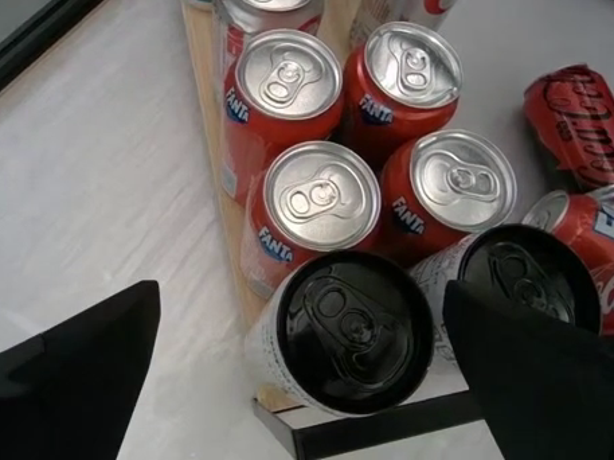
Question: Is the straight-line distance between the gripper's fingertips and the red can near 590,145 at most 50 cm? Answer in JSON.
Answer: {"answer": true}

Question: Which side of the image would the wooden board near 341,0 move toward on its way to the red can near 590,145, the left or the right? Answer in JSON.
Answer: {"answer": "right"}

Question: If the robot picked up the red can near 590,145 and carried it to the black-topped can near 339,340, would that object end up farther from the camera or closer to it than where it started? Answer in JSON.
Answer: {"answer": "closer"}

Question: Thinking about the wooden board near 341,0, would the black-topped can near 339,340 need to go farther away from the camera or closer to the camera to end up in the same spot? Answer in JSON.
Answer: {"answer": "farther"}

Question: Tell me whether the strawberry can near 312,210 has to head closer to the camera or farther from the camera to reach the red can near 590,145. Answer in JSON.
Answer: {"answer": "farther"}

Question: Lateral avoidance of the black-topped can near 339,340: which direction should the gripper move? Answer in JSON.
Answer: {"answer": "left"}

